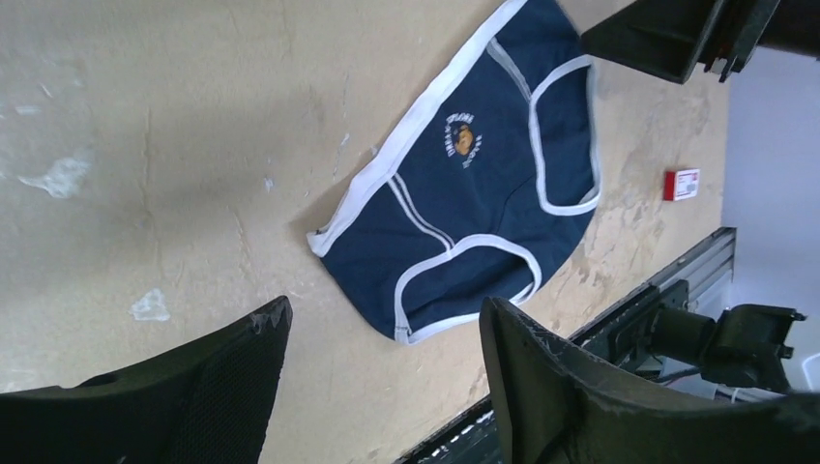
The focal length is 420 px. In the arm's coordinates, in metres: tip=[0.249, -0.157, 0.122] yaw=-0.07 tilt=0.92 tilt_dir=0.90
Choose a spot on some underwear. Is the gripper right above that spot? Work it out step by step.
Underwear: pixel (459, 222)
Spot straight below the gripper: (283, 259)
Offset right in the picture: about 0.128 m
Offset up in the picture: about 0.016 m
Picture right, in the arm's axes = (cos(yaw), sin(yaw)) = (cos(-0.07), sin(-0.07)) = (0.998, -0.070)
Picture up, in the arm's axes = (-sin(yaw), cos(yaw)) = (0.070, 0.998)
Move = offset right * picture right + offset up * picture up = 0.128 * (0.998, -0.070) + 0.016 * (0.070, 0.998) = (0.129, 0.007) m
New position = tip + move = (0.249, -0.157) + (0.129, 0.007) = (0.378, -0.150) m
Distance to move = sqrt(0.129^2 + 0.007^2) = 0.129 m
Lined up (within 0.02 m)? 0.129 >= 0.02, so no
